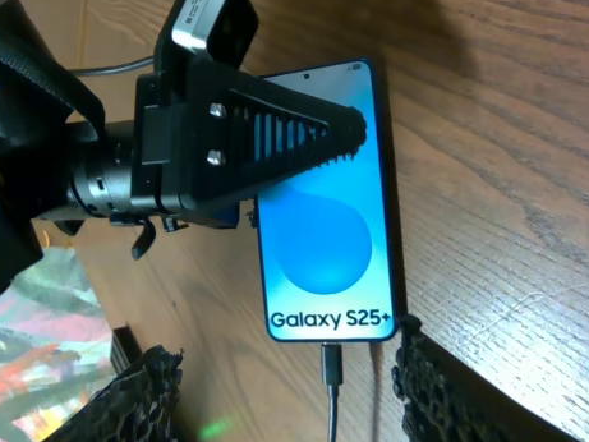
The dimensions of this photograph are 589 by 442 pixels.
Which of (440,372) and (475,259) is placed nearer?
(440,372)

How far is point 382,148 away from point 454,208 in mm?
51

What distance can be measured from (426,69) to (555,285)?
118 mm

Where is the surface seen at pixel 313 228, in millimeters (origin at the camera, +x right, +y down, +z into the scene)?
(11, 4, 239)

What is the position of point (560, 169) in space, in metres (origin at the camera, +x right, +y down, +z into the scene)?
(0.108, -0.021, 0.174)

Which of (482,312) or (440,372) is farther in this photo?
(482,312)

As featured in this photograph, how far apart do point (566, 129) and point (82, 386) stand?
1.256m

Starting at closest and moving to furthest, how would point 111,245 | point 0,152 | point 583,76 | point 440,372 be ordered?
point 440,372 < point 583,76 < point 0,152 < point 111,245

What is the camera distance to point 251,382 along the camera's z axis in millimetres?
354

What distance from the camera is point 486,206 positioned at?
197mm

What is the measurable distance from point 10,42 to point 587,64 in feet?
0.779

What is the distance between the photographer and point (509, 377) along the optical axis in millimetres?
192

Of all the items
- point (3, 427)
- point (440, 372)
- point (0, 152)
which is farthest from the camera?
point (3, 427)

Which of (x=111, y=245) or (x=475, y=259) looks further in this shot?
(x=111, y=245)

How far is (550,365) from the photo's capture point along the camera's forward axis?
0.180 m

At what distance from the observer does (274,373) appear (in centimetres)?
32.8

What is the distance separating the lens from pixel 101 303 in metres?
0.688

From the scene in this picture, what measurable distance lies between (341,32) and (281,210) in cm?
11.6

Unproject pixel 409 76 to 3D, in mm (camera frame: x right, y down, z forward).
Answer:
(61, -77, 223)

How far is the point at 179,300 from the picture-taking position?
0.453 m

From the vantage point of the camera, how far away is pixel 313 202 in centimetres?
24.0

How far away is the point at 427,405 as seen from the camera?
6.6cm

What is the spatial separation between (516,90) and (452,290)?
3.82 inches
